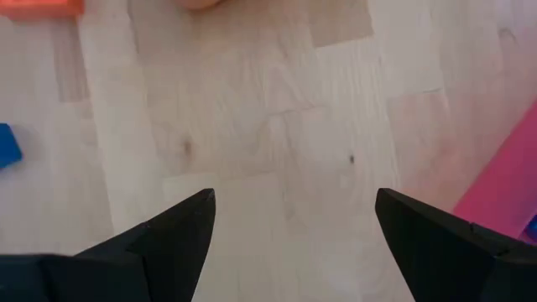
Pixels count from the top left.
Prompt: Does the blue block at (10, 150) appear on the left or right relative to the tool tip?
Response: left

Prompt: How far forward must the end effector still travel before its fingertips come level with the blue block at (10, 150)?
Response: About 10.6 cm.

